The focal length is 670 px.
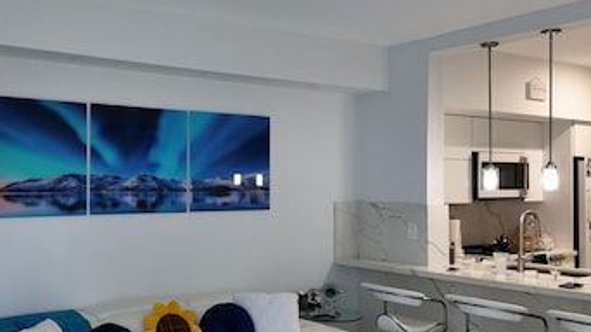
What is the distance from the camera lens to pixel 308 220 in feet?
17.8

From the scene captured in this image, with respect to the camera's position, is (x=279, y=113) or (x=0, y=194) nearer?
(x=0, y=194)

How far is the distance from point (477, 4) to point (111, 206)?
2594 mm

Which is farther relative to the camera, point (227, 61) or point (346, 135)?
point (346, 135)

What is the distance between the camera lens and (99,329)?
3662 mm

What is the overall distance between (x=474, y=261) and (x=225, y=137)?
2.30 m

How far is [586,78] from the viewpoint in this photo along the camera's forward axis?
6.63 m

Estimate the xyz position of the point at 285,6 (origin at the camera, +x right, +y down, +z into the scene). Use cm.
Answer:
(-7, -98, 418)

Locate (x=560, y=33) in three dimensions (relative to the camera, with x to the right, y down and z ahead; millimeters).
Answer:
(1870, -936, 5048)

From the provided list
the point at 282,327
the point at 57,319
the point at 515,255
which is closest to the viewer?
the point at 57,319

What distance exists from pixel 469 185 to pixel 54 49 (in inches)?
146

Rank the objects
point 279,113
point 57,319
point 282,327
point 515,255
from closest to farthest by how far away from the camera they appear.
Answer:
point 57,319 → point 282,327 → point 279,113 → point 515,255

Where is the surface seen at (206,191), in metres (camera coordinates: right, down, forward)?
(-0.64, 0.18, 4.76)

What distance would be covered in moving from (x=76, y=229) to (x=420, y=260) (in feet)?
8.50

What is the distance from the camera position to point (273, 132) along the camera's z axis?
204 inches

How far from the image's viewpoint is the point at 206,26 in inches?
173

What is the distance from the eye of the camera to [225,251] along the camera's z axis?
4870 millimetres

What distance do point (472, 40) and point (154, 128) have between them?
2280mm

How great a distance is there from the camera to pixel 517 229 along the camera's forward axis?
7032 millimetres

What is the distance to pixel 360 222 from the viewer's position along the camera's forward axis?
224 inches

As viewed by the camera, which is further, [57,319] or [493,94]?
[493,94]

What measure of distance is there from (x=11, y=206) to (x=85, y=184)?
0.49m

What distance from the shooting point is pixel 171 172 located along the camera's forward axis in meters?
4.55
